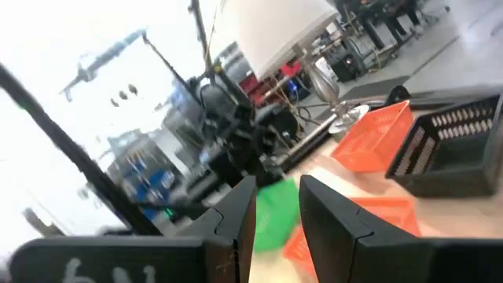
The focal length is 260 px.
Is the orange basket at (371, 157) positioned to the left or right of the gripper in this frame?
right

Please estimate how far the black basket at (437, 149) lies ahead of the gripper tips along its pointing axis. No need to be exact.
around 28cm

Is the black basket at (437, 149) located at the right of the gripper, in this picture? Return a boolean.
true

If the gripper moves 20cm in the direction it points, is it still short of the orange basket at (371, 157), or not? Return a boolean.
true

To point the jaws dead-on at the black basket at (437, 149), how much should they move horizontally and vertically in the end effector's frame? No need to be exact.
right by 28cm / down by 10cm

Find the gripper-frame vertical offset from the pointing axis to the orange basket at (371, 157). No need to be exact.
down by 13cm

